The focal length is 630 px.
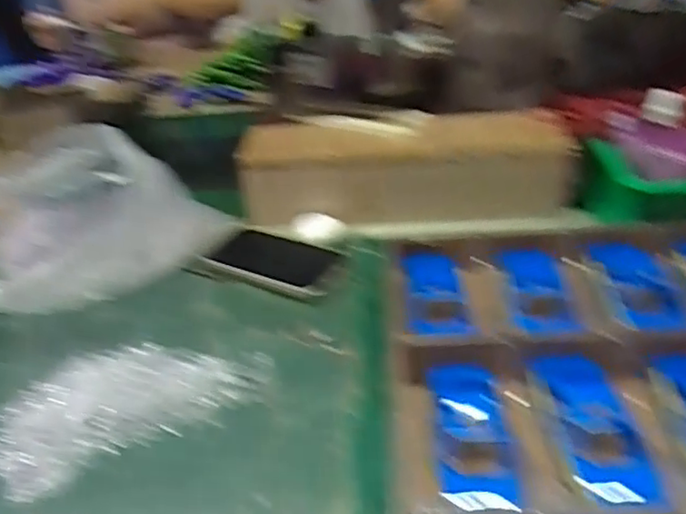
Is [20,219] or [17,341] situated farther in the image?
[20,219]

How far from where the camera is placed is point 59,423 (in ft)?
1.595

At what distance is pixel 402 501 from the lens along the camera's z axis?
0.417 metres

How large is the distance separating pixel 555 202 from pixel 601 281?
0.148 m

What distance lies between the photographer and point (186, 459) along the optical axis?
1.535 ft

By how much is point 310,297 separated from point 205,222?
174 mm

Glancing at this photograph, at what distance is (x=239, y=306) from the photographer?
0.618 meters

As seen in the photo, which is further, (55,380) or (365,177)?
(365,177)

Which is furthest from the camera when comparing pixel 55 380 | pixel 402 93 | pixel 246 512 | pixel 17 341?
pixel 402 93

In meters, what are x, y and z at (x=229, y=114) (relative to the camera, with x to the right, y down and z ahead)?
(-0.200, -0.250, 1.099)

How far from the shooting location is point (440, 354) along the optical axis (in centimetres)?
48.9

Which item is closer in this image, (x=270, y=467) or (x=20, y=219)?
(x=270, y=467)

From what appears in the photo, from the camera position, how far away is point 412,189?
0.722 m

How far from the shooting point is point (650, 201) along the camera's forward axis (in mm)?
701

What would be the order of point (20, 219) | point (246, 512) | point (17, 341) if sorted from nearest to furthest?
point (246, 512) → point (17, 341) → point (20, 219)

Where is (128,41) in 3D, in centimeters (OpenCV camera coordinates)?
(-46.8, -47.1, 134.9)

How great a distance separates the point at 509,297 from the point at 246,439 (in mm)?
270

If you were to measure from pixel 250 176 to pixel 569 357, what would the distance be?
1.302 ft

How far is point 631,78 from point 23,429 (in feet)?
2.582

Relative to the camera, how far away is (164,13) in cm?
138.4

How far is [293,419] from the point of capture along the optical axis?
49.9 centimetres

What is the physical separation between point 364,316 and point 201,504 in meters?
0.230

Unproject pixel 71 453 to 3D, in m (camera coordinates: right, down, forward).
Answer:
(-0.207, 0.150, 0.469)
